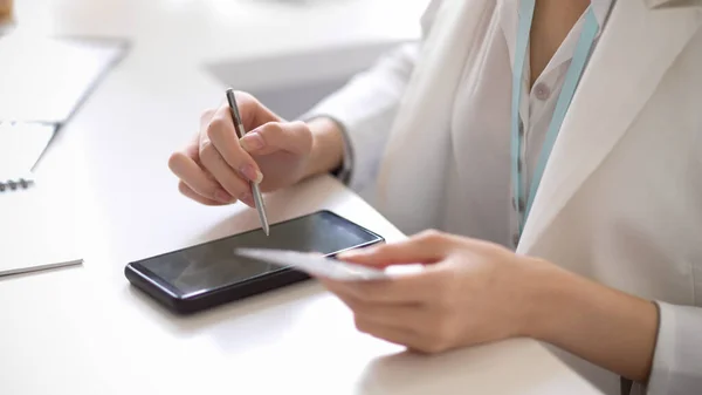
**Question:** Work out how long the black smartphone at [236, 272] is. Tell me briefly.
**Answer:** Looks like 15.4 cm.

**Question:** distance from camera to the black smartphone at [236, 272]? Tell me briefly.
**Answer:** 83.1 cm or so.

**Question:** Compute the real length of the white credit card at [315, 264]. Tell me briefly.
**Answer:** around 8.3 cm

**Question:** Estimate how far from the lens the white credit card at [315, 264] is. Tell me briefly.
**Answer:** Somewhere near 71.4 cm.

